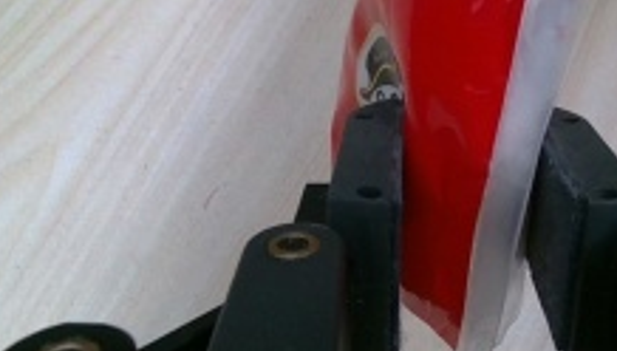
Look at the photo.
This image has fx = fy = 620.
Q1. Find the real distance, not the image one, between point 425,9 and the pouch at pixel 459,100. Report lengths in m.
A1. 0.016m

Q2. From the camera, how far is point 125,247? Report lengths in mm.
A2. 224mm

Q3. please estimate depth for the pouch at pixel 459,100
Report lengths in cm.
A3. 9.1cm

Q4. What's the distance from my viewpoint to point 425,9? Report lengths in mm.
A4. 95mm

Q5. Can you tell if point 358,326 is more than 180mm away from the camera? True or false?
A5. False

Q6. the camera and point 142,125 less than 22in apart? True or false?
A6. True

